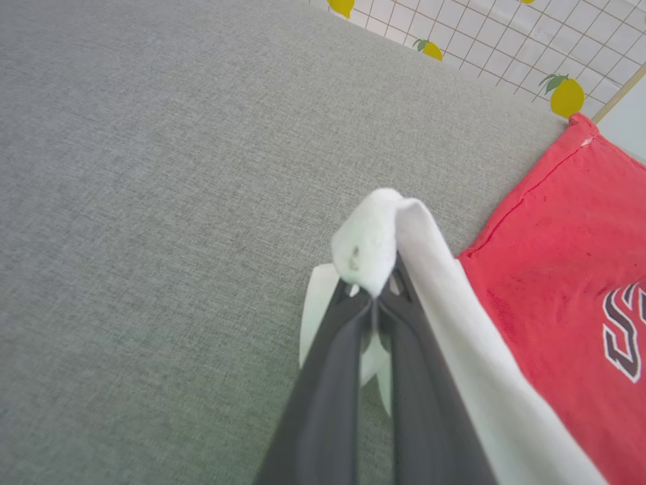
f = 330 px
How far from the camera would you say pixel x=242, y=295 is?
14.2 centimetres
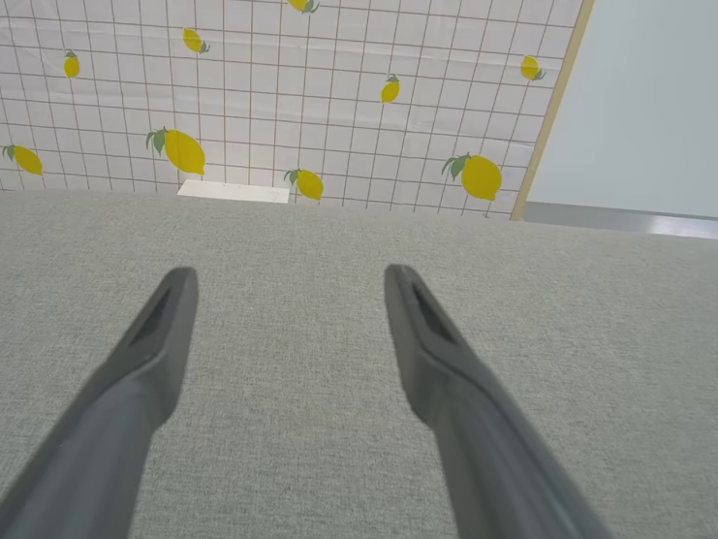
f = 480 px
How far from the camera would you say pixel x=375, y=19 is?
80.5 centimetres
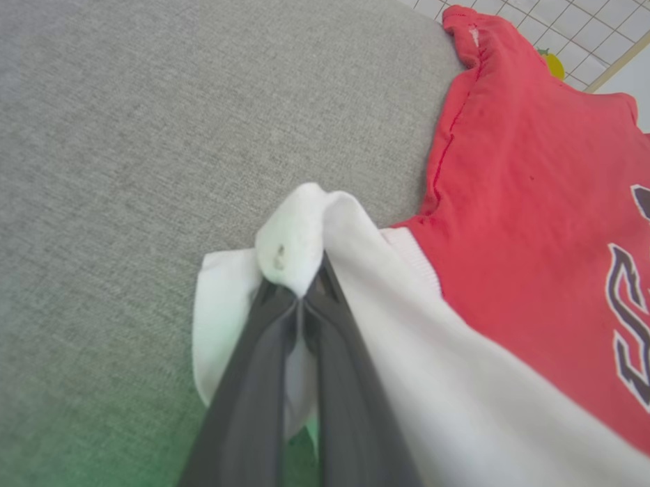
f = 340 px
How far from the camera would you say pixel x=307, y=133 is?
14.1 centimetres
